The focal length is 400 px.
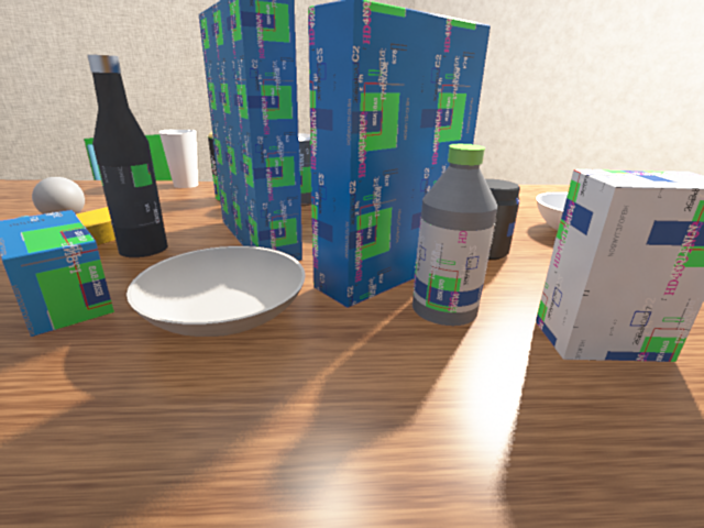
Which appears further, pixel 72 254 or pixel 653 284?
pixel 72 254

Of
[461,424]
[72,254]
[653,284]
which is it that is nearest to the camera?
[461,424]

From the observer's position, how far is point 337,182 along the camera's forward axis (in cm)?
36.4

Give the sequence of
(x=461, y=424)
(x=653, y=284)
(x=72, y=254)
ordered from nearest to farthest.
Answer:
(x=461, y=424) → (x=653, y=284) → (x=72, y=254)

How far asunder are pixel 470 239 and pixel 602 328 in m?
0.127

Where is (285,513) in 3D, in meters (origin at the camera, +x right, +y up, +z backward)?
(-0.036, -0.133, -0.212)

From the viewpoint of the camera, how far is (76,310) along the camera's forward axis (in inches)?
14.36

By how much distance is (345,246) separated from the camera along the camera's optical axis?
1.246 feet

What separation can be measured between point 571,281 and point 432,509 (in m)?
0.214

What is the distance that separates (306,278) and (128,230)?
233mm

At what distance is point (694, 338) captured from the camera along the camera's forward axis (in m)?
0.371

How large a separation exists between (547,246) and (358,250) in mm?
335

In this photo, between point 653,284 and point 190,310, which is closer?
point 653,284

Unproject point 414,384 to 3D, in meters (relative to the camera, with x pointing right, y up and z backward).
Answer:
(0.048, -0.093, -0.305)

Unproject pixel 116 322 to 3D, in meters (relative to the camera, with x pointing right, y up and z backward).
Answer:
(-0.222, -0.055, -0.372)

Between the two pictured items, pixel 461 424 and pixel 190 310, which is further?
pixel 190 310

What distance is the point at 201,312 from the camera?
15.10 inches

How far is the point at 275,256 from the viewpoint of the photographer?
1.436 ft

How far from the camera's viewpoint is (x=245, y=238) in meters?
0.525

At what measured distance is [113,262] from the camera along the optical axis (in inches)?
19.40

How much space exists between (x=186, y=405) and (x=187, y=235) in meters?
0.355

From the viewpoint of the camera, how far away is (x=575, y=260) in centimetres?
32.1

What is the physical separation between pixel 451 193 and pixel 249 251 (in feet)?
0.766
